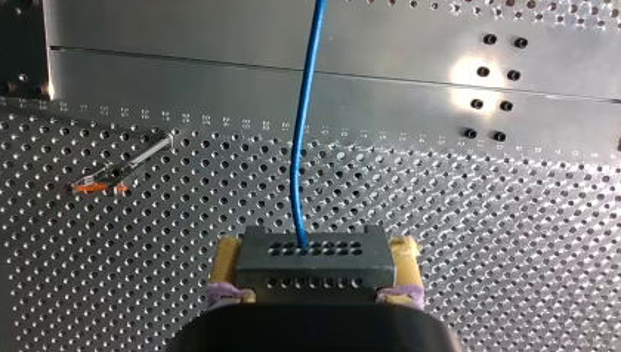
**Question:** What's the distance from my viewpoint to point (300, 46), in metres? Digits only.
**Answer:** 0.432

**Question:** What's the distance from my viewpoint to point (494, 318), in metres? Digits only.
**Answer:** 0.524

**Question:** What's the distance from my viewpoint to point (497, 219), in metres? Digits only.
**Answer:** 0.486

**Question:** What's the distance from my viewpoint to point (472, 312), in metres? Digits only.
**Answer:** 0.521

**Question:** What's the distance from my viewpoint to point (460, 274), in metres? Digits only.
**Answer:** 0.505

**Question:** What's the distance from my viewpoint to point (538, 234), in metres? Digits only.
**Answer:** 0.491

